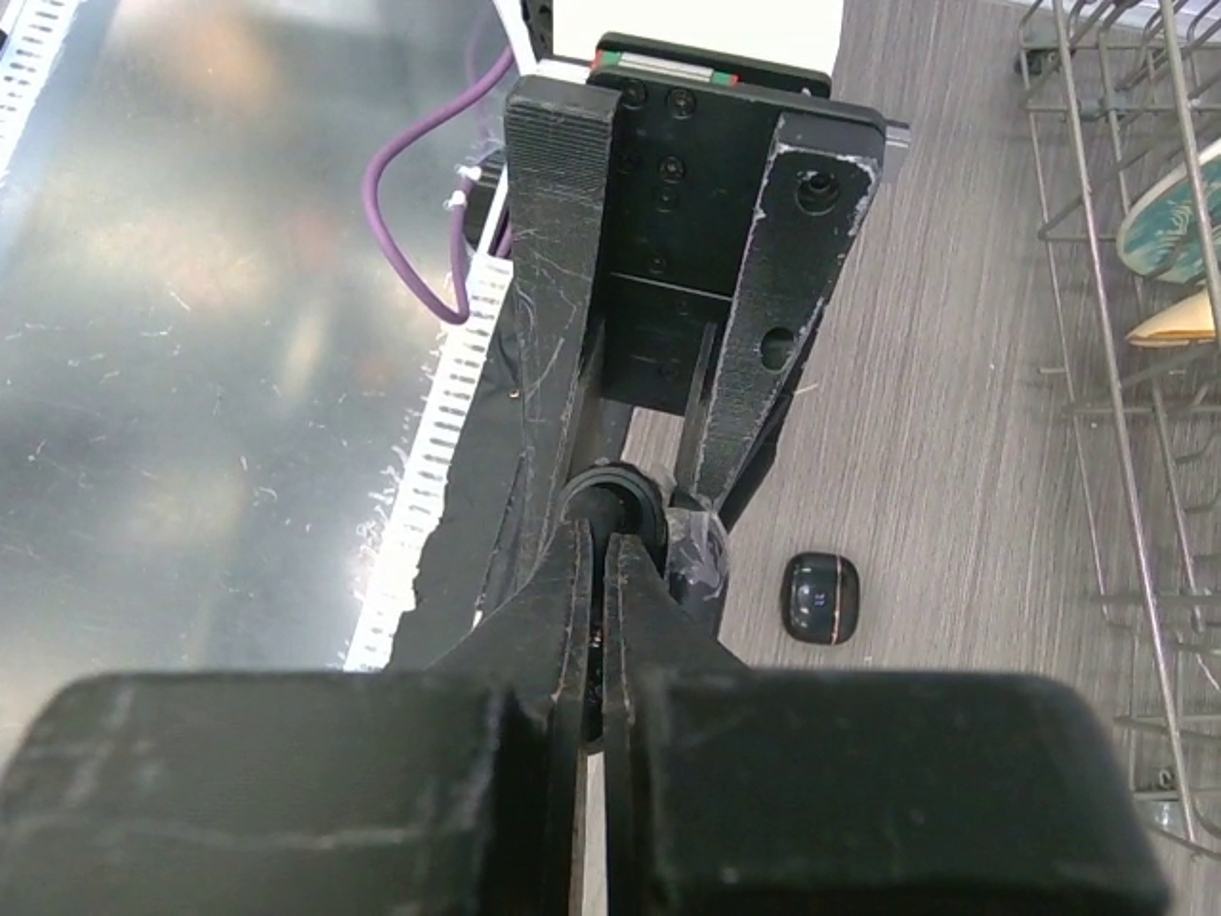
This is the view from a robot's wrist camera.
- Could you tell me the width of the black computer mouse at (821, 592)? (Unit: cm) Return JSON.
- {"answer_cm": 4.5}
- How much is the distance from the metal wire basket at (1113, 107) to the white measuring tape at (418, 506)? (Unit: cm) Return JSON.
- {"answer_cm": 50.8}
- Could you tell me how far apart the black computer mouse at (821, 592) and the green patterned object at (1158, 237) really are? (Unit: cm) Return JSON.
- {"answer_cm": 26.7}
